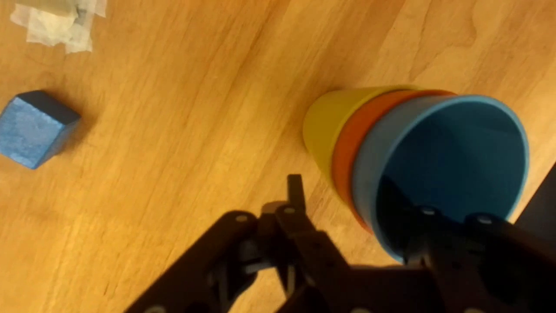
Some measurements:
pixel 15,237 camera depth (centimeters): 22.4
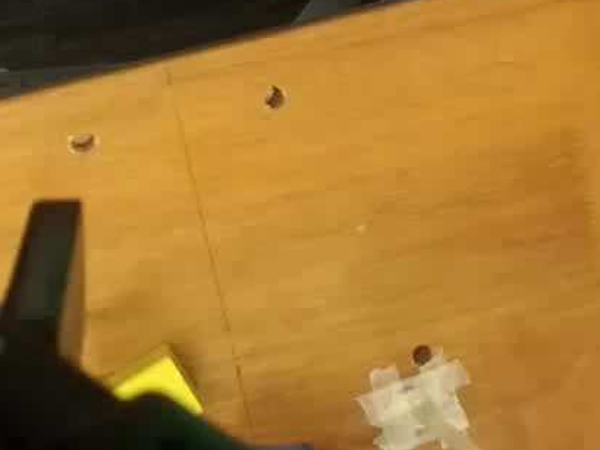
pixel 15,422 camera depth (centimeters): 10.1
